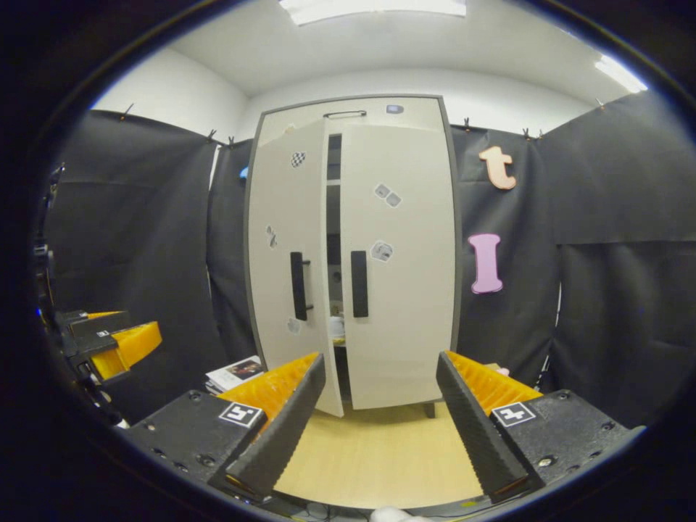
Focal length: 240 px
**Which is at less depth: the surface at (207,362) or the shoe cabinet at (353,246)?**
the shoe cabinet at (353,246)

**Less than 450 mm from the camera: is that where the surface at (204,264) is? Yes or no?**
no

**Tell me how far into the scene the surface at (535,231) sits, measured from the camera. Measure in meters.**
approximately 0.892 m

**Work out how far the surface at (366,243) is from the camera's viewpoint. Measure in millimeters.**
approximately 451 mm

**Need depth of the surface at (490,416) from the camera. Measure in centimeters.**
approximately 5.9 cm

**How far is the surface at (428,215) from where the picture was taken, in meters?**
approximately 0.462 m

